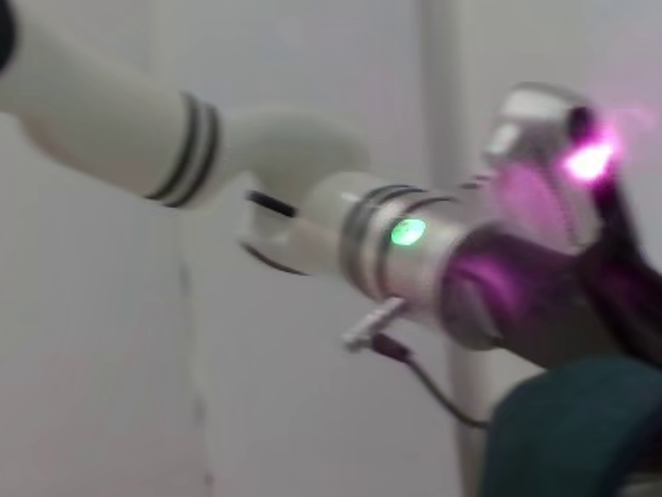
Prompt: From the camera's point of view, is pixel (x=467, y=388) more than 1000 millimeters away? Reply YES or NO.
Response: YES.

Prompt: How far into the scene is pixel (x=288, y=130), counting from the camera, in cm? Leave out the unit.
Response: 55.3

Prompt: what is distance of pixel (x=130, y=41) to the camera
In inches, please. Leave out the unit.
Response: 60.4

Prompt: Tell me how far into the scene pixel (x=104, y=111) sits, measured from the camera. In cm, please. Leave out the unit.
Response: 49.5

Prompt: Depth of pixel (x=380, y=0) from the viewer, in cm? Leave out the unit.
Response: 153.7

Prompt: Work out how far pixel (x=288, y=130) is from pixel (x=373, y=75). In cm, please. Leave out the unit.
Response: 101.9

